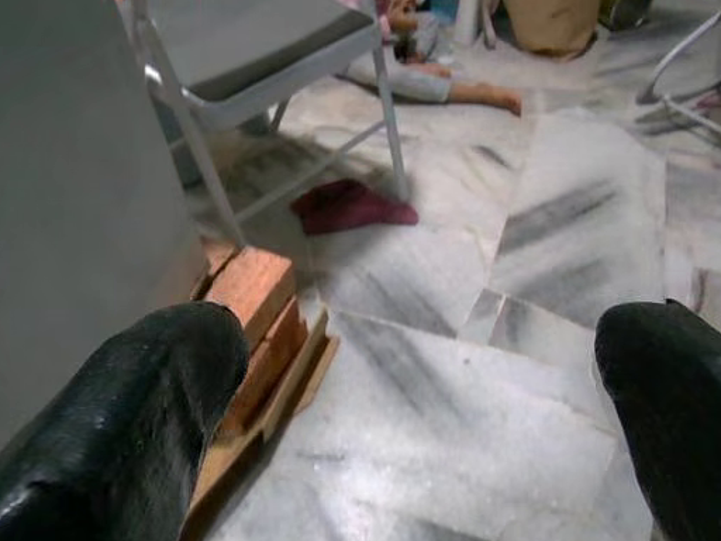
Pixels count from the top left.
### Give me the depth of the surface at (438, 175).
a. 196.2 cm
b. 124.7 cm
b

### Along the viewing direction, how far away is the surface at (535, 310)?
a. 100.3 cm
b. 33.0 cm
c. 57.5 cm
a

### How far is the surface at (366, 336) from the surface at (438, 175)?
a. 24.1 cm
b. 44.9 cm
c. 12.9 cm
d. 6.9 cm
b

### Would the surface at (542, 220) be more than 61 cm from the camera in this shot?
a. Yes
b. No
a

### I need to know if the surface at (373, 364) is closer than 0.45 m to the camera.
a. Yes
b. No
b

